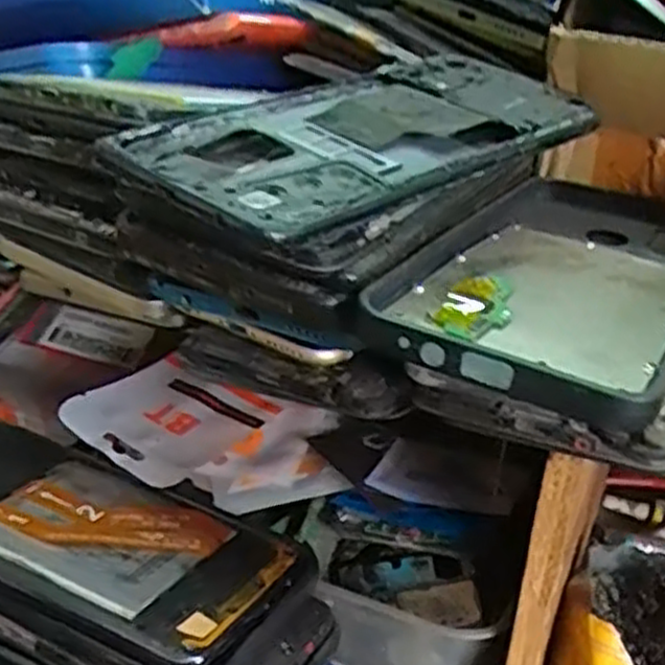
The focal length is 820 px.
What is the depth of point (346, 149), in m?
0.244
